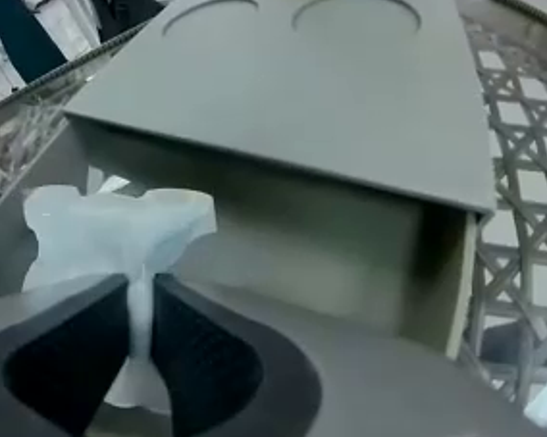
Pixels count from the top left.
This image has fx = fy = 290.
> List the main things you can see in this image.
gripper fingers, white object, grey open box, lattice mesh
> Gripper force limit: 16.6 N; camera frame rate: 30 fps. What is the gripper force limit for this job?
16.6 N
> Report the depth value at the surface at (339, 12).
Around 17.0 centimeters.
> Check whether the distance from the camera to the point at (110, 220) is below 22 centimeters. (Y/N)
Y.
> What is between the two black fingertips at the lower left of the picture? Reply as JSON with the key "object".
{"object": "pale white object"}
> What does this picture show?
A gripper with black fingertips holds a pale white object in front of an open grey box, with a lattice-like mesh on the right.
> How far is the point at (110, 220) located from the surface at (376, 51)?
Around 15.9 centimeters.
